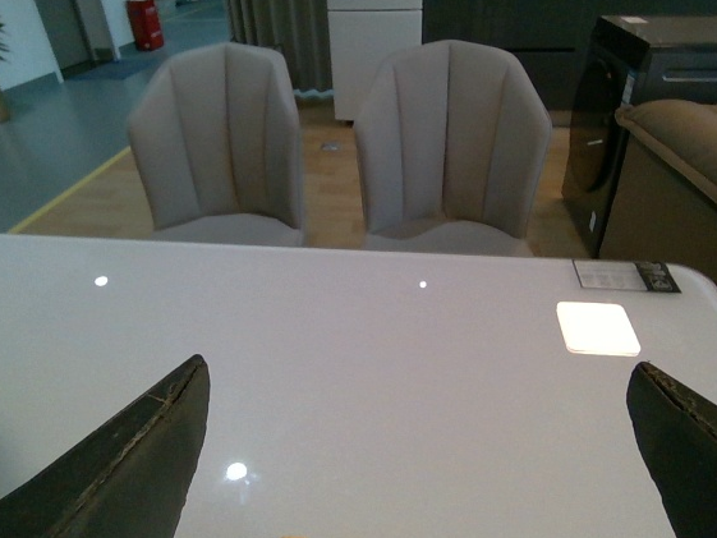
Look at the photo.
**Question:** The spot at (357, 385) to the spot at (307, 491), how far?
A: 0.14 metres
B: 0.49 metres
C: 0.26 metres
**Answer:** A

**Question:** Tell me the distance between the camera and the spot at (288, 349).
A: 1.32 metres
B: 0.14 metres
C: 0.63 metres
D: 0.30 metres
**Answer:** C

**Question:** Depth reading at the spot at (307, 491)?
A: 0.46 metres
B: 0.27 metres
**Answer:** A

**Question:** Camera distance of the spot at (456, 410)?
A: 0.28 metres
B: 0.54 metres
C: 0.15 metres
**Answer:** B

